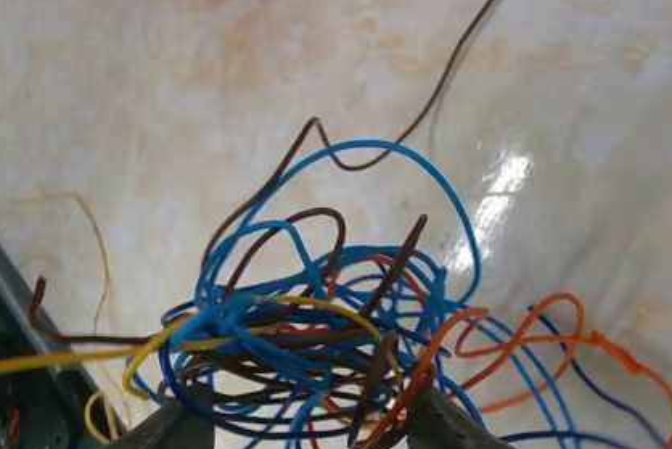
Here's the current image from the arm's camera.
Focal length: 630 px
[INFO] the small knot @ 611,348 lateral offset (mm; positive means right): 90
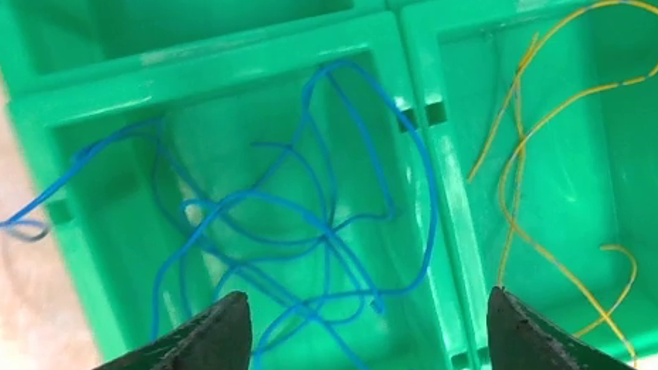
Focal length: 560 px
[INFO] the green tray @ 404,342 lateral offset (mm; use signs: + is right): 14
